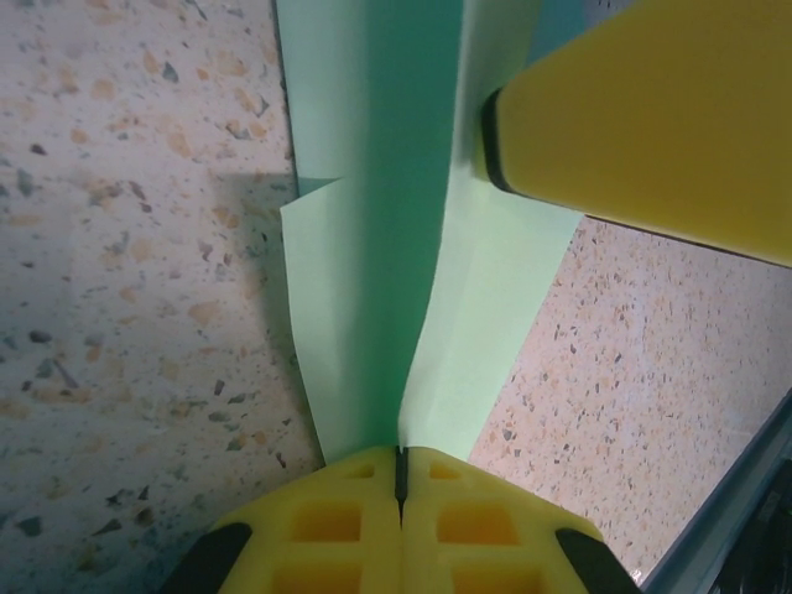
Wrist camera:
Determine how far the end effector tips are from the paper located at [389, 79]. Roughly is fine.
0.07 m

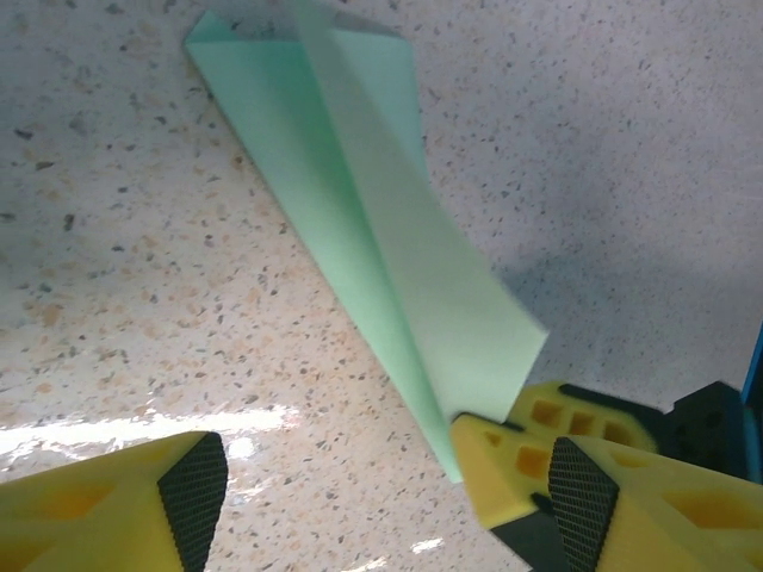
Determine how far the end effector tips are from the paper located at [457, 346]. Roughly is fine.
0.06 m

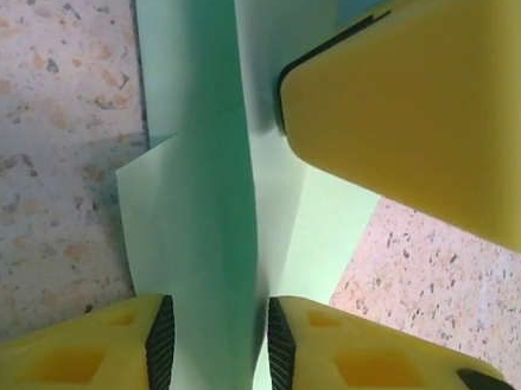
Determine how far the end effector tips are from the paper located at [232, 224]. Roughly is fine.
0.02 m

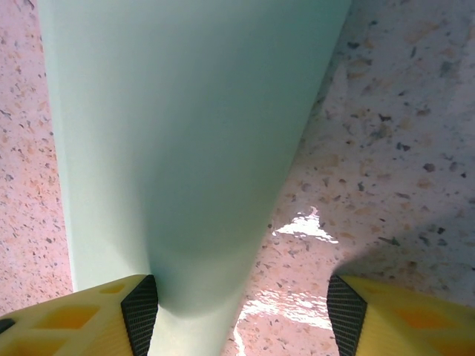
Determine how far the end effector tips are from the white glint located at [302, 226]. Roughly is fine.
0.03 m

